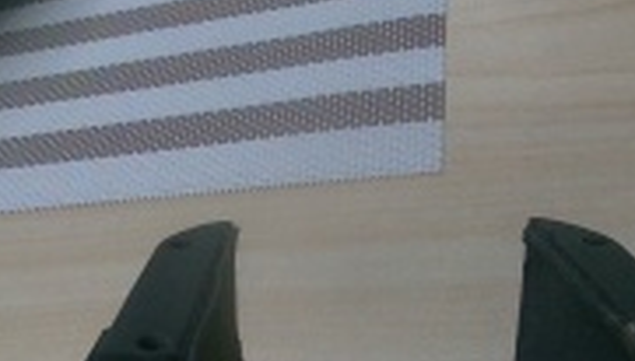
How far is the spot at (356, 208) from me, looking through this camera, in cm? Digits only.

17.7

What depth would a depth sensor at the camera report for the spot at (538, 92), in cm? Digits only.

17.9

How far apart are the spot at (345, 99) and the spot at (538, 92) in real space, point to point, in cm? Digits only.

4.7

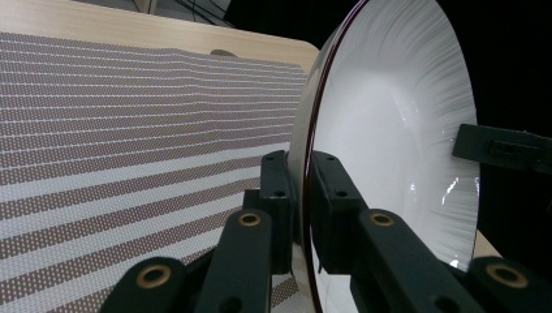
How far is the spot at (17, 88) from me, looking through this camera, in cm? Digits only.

21.0

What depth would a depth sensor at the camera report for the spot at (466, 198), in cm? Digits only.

19.9

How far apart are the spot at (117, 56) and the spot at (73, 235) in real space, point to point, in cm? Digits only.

18.9

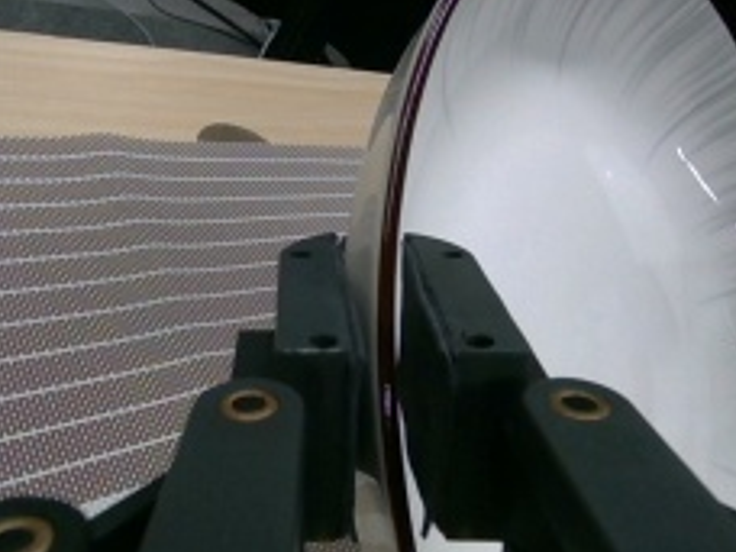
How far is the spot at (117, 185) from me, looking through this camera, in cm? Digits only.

28.3

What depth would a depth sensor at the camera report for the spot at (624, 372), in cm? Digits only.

19.2

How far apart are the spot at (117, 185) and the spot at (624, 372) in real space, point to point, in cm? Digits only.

20.4

